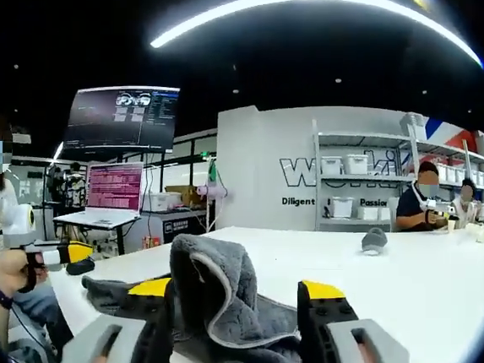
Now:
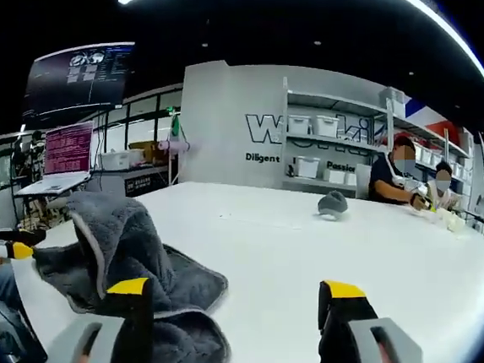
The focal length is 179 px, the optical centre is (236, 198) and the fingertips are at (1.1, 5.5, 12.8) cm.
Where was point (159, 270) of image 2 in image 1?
[253, 306]
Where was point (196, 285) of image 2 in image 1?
[276, 318]
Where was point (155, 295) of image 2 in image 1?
[253, 326]
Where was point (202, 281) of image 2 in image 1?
[280, 314]
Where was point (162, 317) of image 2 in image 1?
[260, 345]
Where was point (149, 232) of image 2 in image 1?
[250, 272]
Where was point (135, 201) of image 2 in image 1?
[240, 245]
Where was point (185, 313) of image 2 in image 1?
[279, 339]
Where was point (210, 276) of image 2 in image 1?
[285, 309]
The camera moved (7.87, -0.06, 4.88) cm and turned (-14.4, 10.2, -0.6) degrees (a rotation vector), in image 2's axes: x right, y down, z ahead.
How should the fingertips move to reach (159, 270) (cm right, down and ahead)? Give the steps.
Same point in image 1: (253, 306)
Lens distortion: too large to triangulate
Estimated depth ≈ 20.2 cm
Right of the camera ≈ -10.0 cm
Down from the camera ≈ 9.3 cm
Offset = (right, down, depth) - fingertips = (-10.0, 9.3, 20.2) - (1.1, 5.5, 12.8) = (-11.1, 3.8, 7.4) cm
Between the fingers? no
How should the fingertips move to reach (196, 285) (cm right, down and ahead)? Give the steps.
Same point in image 1: (276, 318)
Lens distortion: too large to triangulate
Estimated depth ≈ 25.1 cm
Right of the camera ≈ -6.3 cm
Down from the camera ≈ 13.7 cm
Offset = (right, down, depth) - fingertips = (-6.3, 13.7, 25.1) - (1.1, 5.5, 12.8) = (-7.4, 8.2, 12.3) cm
Between the fingers? no
